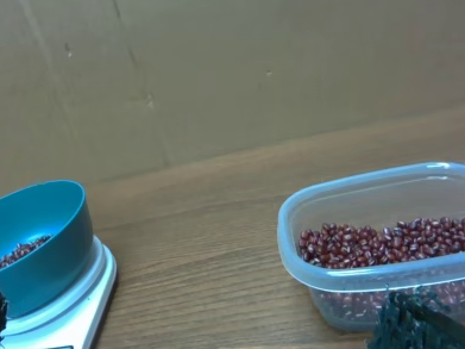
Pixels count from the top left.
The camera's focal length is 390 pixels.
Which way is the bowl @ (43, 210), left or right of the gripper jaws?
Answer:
Left
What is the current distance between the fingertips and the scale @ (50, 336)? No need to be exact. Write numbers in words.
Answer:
Thirty centimetres
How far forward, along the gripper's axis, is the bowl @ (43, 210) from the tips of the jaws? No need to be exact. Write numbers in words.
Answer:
Thirty-two centimetres
